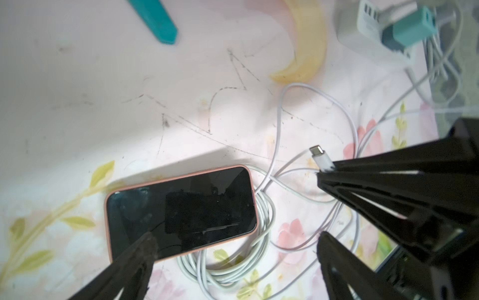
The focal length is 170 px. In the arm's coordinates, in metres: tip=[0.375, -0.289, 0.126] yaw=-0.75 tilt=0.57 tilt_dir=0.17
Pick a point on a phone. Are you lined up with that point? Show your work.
Phone: at (181, 207)
Going straight down, the gripper lands at: (206, 194)
Gap right in the picture ≈ -0.025 m
Gap up in the picture ≈ -0.011 m
Picture right, in the arm's axes = (cos(yaw), sin(yaw)) = (cos(-0.75), sin(-0.75)) = (0.732, -0.682)
Picture up, in the arm's axes = (-sin(yaw), cos(yaw)) = (0.682, 0.732)
Move = gap right * picture right + gap up * picture up = -0.025 * (0.732, -0.682) + (-0.011) * (0.682, 0.732) = (-0.026, 0.009) m
Goal = tip + move = (0.375, -0.289) + (-0.026, 0.009) = (0.349, -0.280) m
Distance to move = sqrt((-0.026)^2 + 0.009^2) = 0.028 m
Lined up (within 0.02 m)? 0.028 >= 0.02, so no
